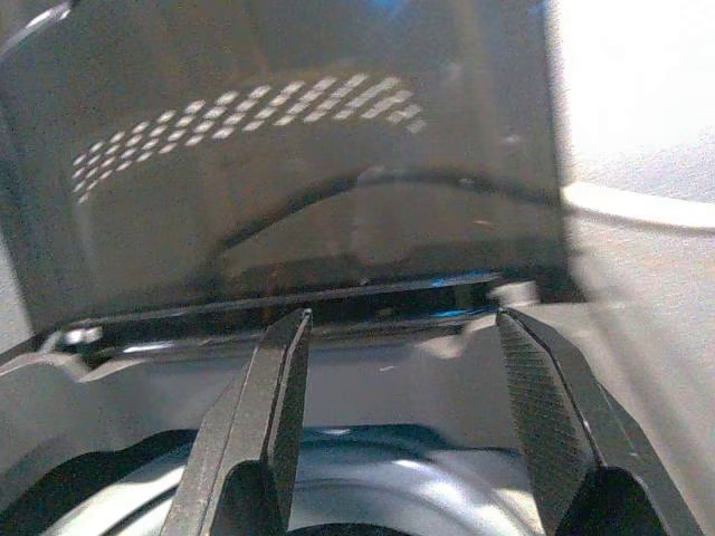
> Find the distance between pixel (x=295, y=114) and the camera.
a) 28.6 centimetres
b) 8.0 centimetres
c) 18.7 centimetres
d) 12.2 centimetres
a
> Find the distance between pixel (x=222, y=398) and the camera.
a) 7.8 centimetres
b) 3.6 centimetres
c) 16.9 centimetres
a
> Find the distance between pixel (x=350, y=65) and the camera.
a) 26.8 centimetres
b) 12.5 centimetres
a
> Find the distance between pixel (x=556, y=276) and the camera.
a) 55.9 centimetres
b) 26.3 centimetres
b
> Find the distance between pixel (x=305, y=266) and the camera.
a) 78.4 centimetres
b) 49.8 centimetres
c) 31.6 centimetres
c
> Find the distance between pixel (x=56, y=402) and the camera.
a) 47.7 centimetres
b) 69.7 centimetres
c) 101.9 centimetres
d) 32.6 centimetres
d
